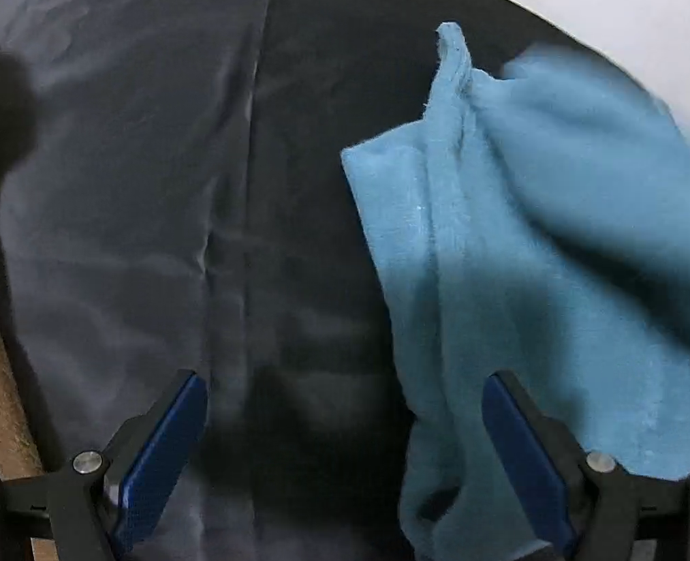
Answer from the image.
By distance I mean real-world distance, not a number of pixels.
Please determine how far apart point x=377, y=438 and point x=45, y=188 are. 18.3 cm
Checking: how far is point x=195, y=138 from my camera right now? 18.6 cm
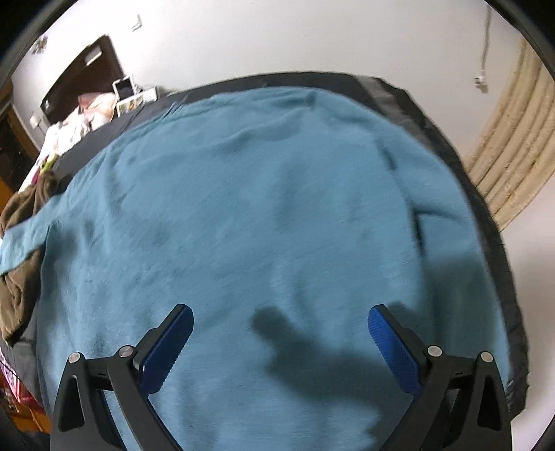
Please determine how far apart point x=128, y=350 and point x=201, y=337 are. 6.9 cm
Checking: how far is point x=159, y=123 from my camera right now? 27.0 cm
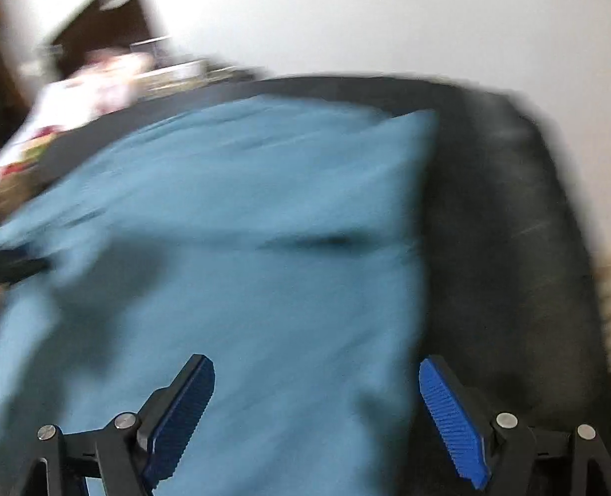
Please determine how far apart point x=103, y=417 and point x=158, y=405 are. 15.2 cm
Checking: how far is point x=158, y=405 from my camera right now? 7.2 cm
